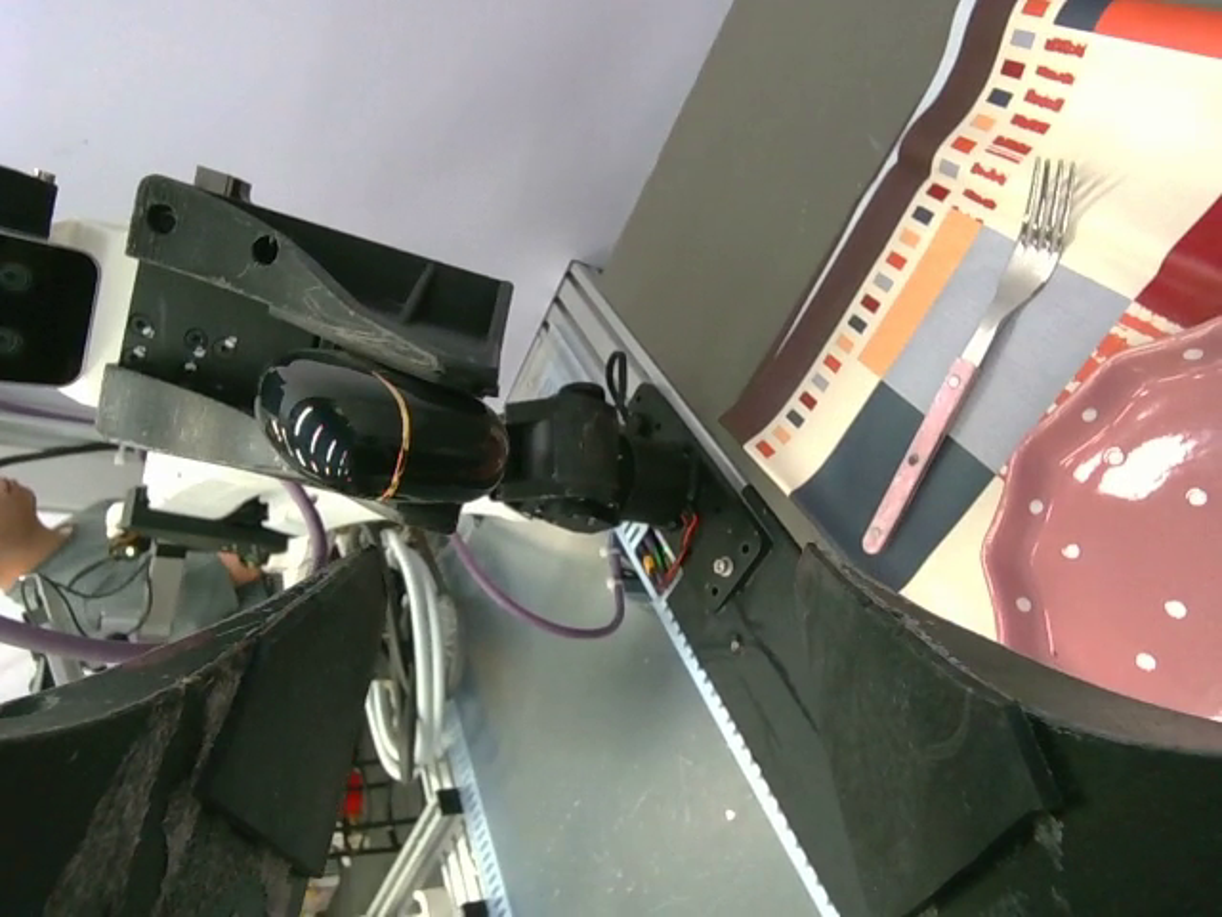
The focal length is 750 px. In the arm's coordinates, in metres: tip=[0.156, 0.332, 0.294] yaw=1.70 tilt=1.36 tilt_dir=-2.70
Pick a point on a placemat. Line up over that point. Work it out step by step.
Placemat: at (1110, 86)
Spot straight below the gripper: (1146, 641)
Error right in the image ≈ 0.039 m (measured in the arm's xy plane; from this camera angle, the point appears left of the landing spot)
Error up in the image ≈ 0.248 m
Image right, in the arm's axes = (cos(yaw), sin(yaw)) = (cos(1.70), sin(1.70)) = (-0.129, 0.992)
Image up, in the arm's axes = (-sin(yaw), cos(yaw)) = (-0.992, -0.129)
Move = error right · image right + error up · image up = 0.039 · (-0.129, 0.992) + 0.248 · (-0.992, -0.129) = (-0.251, 0.007) m
Target = tip + move = (0.156, 0.332) + (-0.251, 0.007) = (-0.095, 0.339) m
Distance to move = √((-0.251)² + 0.007²) = 0.251 m
Lined up to begin with (within 0.02 m)? 0.251 ≥ 0.02, so no
